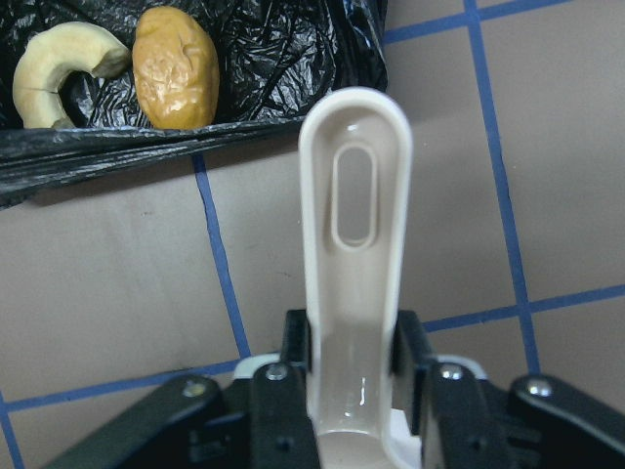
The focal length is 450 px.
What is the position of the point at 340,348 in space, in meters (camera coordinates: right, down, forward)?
(0.008, 0.041, 0.159)

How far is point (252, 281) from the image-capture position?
368 mm

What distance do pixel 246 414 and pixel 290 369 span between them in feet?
0.046

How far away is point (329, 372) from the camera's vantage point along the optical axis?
0.529 feet

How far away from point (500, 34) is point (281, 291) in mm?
263

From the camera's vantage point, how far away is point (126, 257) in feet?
1.219

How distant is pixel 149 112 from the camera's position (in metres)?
0.298

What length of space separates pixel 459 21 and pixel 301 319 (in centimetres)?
30.1

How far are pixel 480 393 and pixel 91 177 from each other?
27.1 centimetres

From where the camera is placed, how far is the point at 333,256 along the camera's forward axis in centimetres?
14.8

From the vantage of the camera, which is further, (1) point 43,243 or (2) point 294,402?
(1) point 43,243

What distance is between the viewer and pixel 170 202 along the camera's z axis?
0.366 metres

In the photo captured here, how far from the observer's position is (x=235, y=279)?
369 mm

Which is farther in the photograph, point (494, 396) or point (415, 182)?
point (415, 182)

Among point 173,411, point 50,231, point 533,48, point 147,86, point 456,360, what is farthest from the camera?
point 50,231

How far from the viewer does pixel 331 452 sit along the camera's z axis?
16.4 cm

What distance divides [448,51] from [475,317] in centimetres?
20.9

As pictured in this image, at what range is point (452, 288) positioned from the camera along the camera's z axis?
1.181 feet

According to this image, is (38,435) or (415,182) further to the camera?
(38,435)

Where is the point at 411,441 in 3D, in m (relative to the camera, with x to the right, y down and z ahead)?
(0.033, 0.074, 0.159)

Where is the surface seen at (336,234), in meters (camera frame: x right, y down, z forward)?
(0.006, 0.000, 0.147)

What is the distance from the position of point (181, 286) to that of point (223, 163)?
0.350ft

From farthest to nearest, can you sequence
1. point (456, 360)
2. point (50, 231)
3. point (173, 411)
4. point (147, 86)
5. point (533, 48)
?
point (50, 231)
point (533, 48)
point (147, 86)
point (456, 360)
point (173, 411)
